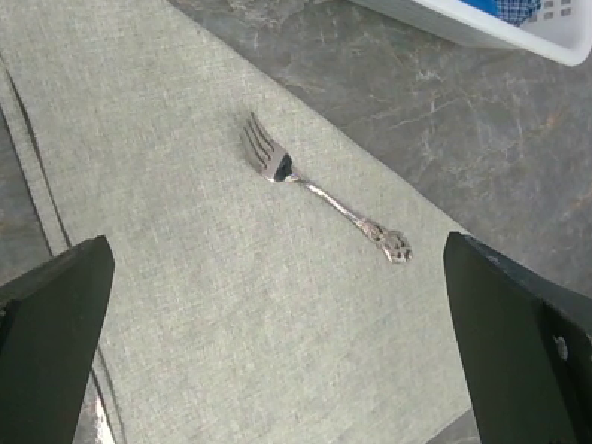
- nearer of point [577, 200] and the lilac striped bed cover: No lilac striped bed cover visible
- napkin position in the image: [185, 203]
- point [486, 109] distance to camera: 57.1 cm
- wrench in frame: No
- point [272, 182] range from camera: 41.4 cm
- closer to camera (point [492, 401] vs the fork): Point [492, 401]
